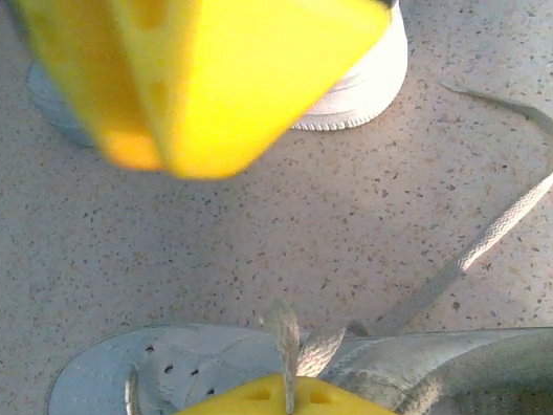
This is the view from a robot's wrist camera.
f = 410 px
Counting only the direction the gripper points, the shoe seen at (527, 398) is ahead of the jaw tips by 4.4 centimeters.
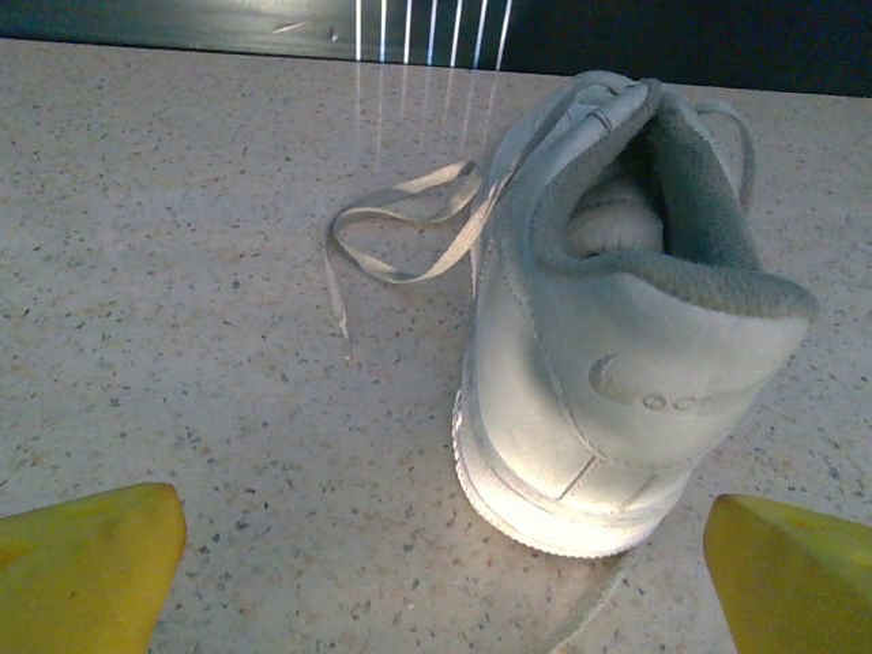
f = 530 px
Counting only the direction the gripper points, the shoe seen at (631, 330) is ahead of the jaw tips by 2.3 centimeters.
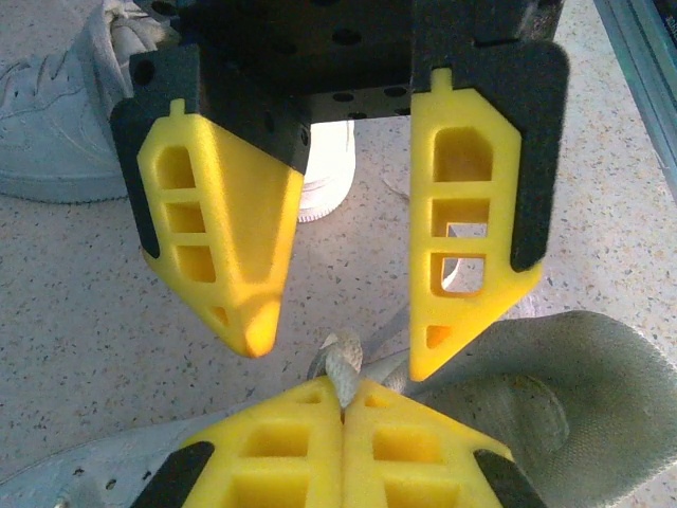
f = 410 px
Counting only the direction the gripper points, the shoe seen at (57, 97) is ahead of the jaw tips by 16.3 centimeters.
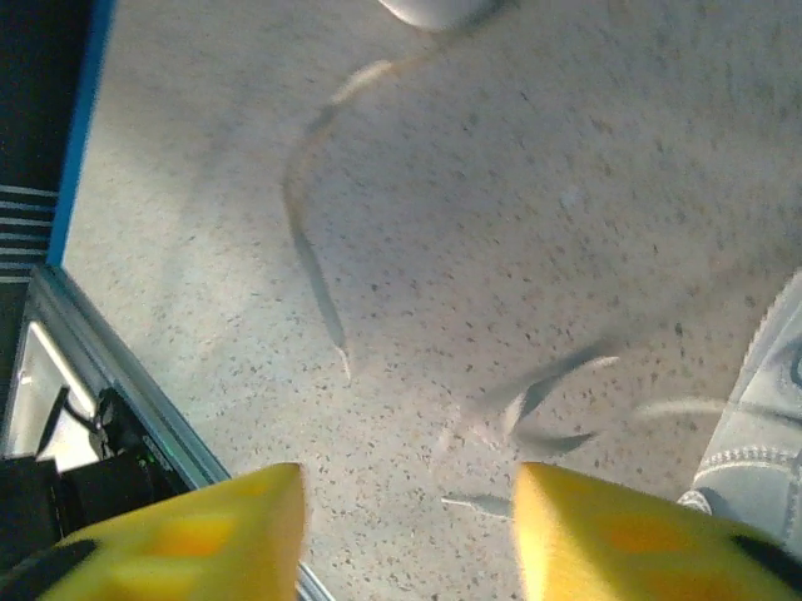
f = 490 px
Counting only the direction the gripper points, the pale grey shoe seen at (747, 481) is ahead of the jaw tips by 2.9 centimeters.
